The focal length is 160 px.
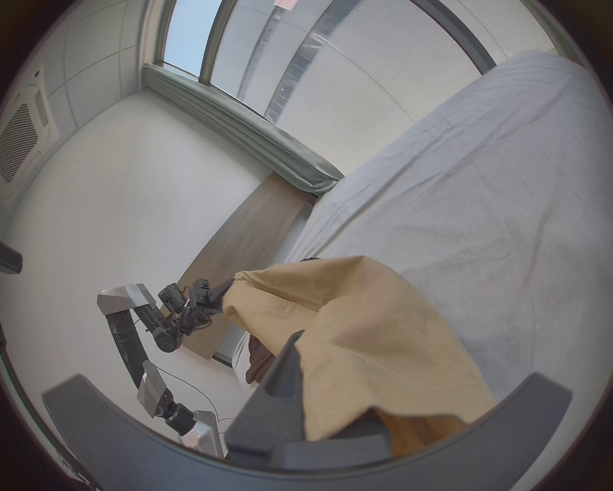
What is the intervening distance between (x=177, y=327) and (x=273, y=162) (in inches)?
50.97

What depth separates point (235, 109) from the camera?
102.8 cm

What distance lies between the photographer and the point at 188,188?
103.3 cm

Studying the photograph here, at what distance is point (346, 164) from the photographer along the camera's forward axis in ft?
4.089

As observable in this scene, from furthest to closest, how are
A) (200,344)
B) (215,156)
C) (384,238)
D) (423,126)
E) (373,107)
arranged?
(215,156), (373,107), (200,344), (423,126), (384,238)

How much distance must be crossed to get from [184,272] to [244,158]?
3.531ft

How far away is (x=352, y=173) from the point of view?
111.7 cm

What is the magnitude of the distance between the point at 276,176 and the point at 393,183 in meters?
1.072

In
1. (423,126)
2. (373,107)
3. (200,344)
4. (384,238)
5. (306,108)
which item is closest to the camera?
(384,238)

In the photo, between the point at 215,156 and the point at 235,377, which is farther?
the point at 215,156

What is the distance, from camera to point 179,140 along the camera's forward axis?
106.7 cm

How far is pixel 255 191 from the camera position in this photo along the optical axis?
1.228 metres

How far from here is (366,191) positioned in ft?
2.316

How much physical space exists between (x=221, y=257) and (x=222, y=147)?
101.7cm

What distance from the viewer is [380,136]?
1039 millimetres

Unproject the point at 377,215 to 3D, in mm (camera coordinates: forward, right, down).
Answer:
(508, 228, -97)

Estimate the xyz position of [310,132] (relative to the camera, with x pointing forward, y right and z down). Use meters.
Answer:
(1.176, 0.032, -0.914)

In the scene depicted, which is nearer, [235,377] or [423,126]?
[423,126]

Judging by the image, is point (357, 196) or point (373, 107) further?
point (373, 107)

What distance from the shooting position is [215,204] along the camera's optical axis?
3.645ft

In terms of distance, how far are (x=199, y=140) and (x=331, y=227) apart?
4.669ft

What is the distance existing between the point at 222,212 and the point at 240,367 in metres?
0.997

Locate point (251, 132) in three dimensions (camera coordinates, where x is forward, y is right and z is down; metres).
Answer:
(1.143, -0.448, -0.915)
